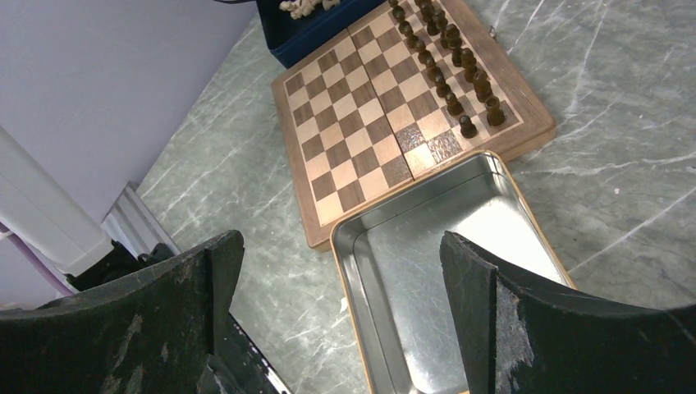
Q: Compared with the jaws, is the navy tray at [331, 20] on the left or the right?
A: Left
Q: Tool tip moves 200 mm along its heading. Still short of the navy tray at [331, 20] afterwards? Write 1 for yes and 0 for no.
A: 1
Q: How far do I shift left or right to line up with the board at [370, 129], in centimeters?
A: Right by 2.4 cm
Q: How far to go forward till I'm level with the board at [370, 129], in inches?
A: 10.0 in
